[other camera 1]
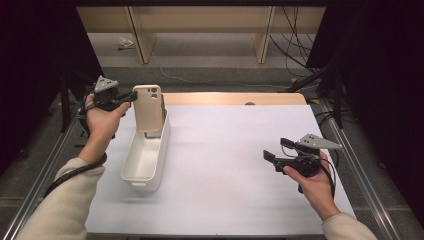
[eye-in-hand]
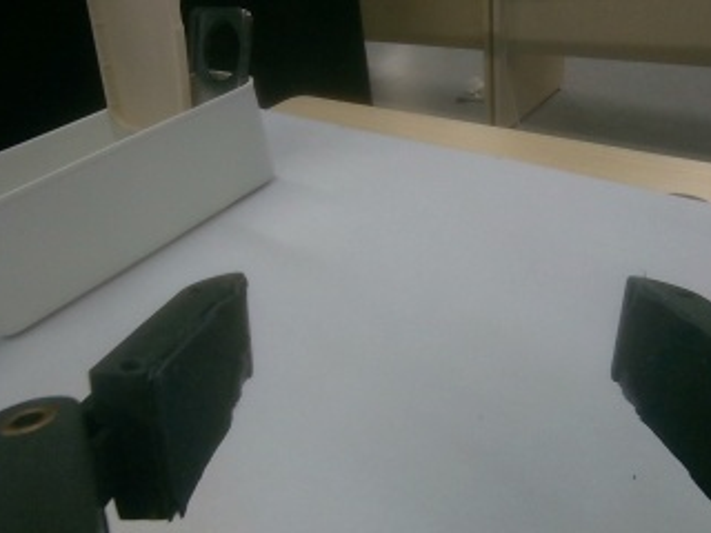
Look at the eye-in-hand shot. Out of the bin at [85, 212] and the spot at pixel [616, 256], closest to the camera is the spot at pixel [616, 256].
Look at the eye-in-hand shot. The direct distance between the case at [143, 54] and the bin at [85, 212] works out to 14 centimetres.
